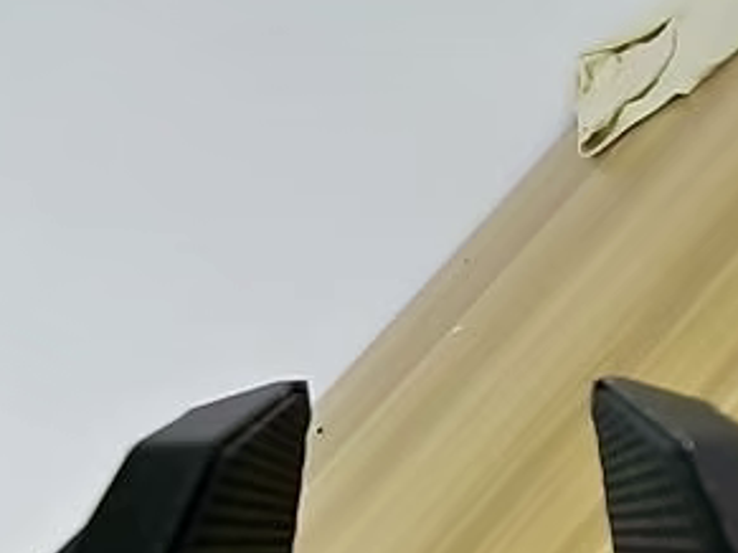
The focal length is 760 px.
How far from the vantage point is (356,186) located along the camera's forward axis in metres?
0.563

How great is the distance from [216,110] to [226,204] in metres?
0.064

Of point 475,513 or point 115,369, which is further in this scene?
point 115,369

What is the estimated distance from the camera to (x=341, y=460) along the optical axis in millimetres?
509

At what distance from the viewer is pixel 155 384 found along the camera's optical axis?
556mm

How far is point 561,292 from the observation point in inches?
16.26

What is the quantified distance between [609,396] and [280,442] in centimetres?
4.0

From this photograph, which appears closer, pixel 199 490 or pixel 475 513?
pixel 199 490

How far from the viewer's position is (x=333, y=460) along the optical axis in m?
0.521

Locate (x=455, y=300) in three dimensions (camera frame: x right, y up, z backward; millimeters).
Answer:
(62, -18, -545)

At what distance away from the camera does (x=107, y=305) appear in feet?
1.774

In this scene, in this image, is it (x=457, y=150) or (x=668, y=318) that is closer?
(x=668, y=318)

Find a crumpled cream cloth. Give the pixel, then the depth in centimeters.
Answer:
(706,31), 49.5 centimeters

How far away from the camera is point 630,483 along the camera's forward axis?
0.083m

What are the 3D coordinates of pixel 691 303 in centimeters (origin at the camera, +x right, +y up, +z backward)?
(13.1, -1.1, -30.3)

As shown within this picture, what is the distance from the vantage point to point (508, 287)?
1.596 ft

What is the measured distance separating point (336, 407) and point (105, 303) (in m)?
0.182

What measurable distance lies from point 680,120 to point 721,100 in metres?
0.030
